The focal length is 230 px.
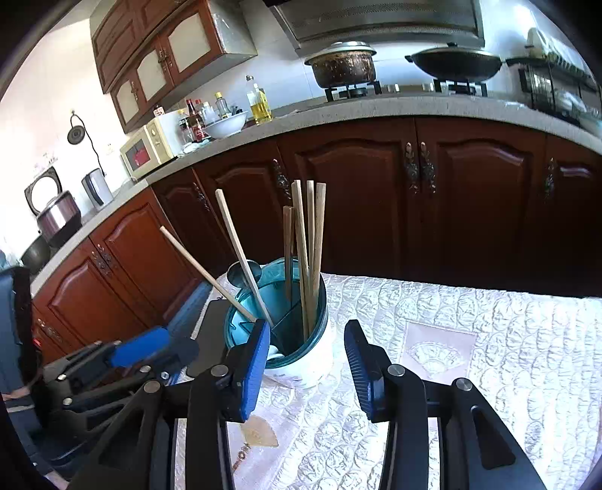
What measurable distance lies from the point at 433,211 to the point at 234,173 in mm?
667

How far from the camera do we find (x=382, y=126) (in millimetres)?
480

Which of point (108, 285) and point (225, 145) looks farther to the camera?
point (108, 285)

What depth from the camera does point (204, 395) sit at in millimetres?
66

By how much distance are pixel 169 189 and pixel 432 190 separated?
106.7 centimetres

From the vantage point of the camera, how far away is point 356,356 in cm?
9.7

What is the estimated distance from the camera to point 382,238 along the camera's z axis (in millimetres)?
721

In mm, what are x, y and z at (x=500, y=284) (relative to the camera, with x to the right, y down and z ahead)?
(715, 60, 616)

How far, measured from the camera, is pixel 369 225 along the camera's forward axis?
2.324ft

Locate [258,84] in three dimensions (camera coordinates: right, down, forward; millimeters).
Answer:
(-239, -986, 948)

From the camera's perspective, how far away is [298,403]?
0.269 meters

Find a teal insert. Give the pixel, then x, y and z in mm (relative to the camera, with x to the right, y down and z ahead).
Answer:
[274,301], at (-35, 42, 288)

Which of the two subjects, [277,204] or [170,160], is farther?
[170,160]

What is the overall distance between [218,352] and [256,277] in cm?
17.5

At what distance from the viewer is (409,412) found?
5.7 centimetres

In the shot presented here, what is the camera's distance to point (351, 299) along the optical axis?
0.324 metres

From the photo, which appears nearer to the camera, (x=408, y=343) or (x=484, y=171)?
(x=408, y=343)

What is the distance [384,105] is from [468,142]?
232 millimetres
